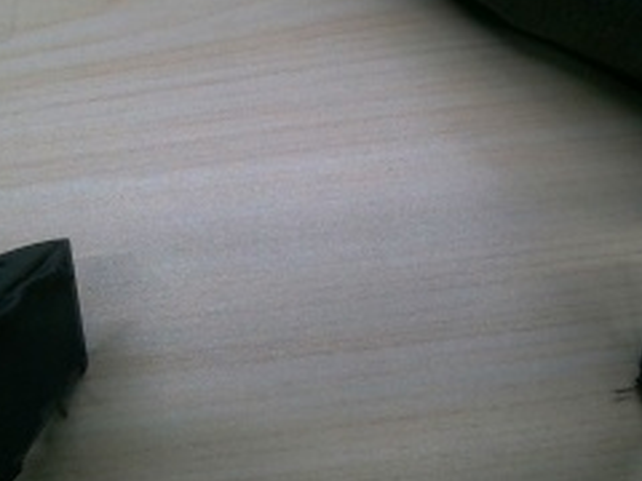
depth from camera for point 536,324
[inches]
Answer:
4.3 inches
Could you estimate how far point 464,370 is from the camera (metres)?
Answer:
0.105 metres
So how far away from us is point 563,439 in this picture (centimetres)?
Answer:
10.0 centimetres
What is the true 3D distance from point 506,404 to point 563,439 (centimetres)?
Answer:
1.1 centimetres
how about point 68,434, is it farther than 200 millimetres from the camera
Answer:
No
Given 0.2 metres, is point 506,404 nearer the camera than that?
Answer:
Yes
